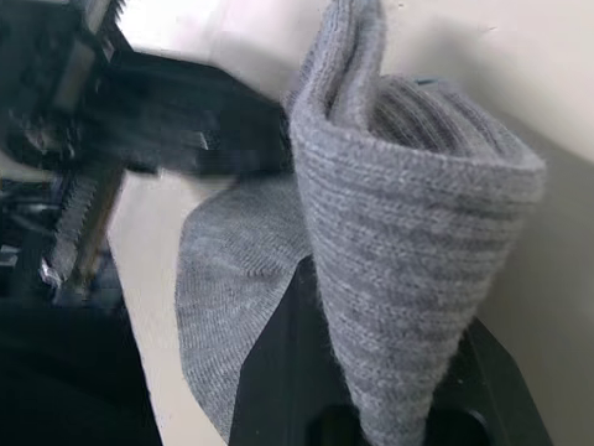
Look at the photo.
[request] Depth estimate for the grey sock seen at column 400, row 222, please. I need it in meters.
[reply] About 0.051 metres
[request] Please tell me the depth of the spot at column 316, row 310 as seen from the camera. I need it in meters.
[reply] About 0.068 metres
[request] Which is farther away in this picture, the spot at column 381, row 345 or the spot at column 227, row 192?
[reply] The spot at column 227, row 192
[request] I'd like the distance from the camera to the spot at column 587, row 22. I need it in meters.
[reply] About 0.089 metres
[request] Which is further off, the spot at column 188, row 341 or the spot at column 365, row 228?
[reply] The spot at column 188, row 341
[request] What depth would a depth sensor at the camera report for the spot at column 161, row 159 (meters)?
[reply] About 0.131 metres
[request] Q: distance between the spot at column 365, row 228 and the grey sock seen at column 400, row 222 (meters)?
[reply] About 0.004 metres
